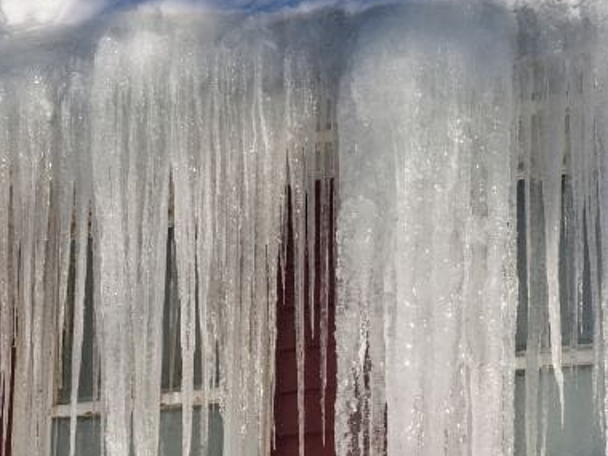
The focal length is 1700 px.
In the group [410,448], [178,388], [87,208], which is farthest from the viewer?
[178,388]

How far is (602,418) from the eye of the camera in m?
4.97

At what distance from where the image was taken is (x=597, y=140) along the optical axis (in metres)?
4.15

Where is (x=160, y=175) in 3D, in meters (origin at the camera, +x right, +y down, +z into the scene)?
(-0.36, -0.13, 4.24)

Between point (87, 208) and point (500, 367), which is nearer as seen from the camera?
point (500, 367)

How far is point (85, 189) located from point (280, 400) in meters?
1.33

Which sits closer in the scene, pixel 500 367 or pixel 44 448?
pixel 500 367

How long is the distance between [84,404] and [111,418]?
147 cm

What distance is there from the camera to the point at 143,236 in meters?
4.32

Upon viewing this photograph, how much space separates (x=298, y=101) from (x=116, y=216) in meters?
0.58

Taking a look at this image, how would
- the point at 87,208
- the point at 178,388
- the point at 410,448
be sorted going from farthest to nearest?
the point at 178,388
the point at 87,208
the point at 410,448

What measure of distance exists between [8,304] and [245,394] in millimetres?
778

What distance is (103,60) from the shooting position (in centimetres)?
413

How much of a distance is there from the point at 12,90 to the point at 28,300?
2.36ft

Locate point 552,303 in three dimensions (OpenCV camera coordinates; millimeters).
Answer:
(613, 185, 4167)

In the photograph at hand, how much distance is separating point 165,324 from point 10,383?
0.61 meters

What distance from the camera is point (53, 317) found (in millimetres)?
5568

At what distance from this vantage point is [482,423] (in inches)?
155

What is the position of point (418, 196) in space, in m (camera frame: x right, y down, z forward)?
(0.26, -0.07, 3.89)

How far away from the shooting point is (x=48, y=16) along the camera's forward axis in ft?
13.7

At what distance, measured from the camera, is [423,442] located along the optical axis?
3877 millimetres

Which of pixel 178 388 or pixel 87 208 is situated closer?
pixel 87 208

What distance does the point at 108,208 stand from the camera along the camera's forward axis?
168 inches
